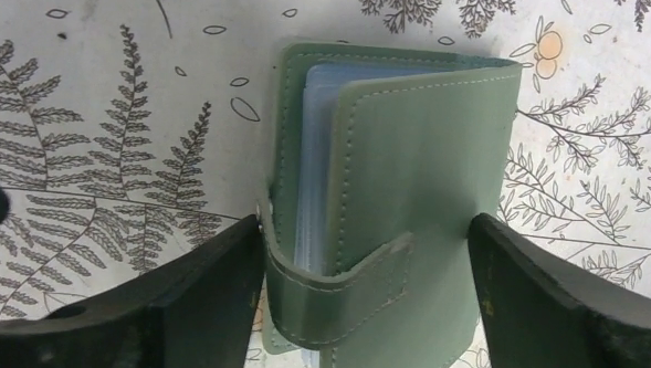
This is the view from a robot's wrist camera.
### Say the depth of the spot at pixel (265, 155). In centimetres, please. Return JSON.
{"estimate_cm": 14.7}

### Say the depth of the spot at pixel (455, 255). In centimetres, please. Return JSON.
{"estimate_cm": 14.3}

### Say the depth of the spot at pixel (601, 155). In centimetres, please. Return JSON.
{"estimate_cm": 18.0}

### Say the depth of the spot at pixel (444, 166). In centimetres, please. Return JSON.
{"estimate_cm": 12.5}

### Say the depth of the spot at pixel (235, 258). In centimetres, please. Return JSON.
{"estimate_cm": 11.5}

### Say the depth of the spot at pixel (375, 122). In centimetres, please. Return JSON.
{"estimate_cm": 10.3}

